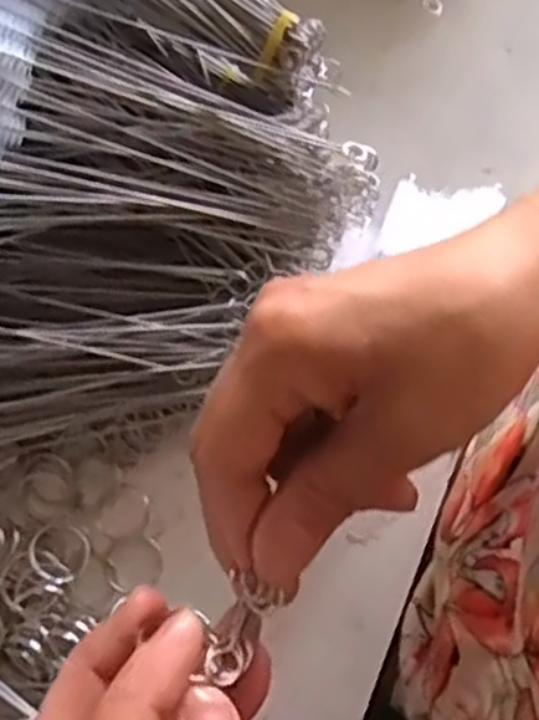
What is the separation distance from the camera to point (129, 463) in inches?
14.98

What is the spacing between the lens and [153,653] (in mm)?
215

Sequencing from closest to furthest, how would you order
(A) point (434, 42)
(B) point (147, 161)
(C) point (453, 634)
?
(C) point (453, 634) → (B) point (147, 161) → (A) point (434, 42)

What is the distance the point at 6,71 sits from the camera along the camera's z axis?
32.6 cm

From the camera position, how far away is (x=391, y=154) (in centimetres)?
41.2

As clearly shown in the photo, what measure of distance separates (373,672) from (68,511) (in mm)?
142

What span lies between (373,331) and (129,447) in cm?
18.2

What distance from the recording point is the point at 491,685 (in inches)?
12.31

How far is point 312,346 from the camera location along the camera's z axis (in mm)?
226

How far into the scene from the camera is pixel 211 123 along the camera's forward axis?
0.353 meters

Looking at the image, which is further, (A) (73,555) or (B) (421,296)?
(A) (73,555)

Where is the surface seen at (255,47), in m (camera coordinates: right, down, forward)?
(-0.006, -0.133, 0.359)

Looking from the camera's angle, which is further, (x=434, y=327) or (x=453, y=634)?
(x=453, y=634)

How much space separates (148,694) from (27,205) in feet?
0.670

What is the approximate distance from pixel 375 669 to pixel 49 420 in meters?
0.168

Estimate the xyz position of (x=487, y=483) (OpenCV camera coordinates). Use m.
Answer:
(0.078, 0.043, 0.322)

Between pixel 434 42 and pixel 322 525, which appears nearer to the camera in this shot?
pixel 322 525

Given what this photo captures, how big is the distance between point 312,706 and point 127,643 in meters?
0.154

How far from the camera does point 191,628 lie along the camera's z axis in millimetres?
221

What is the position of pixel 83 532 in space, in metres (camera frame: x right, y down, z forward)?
(-0.078, 0.072, 0.373)

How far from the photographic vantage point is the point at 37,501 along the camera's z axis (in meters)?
0.382

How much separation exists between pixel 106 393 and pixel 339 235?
12.0 cm

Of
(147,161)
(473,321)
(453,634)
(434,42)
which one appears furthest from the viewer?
(434,42)
